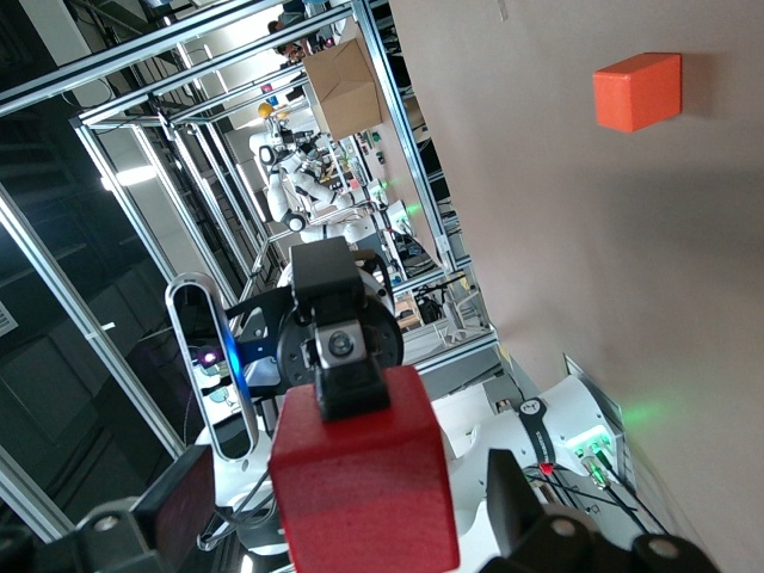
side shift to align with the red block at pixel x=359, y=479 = right: 0.3 centimetres
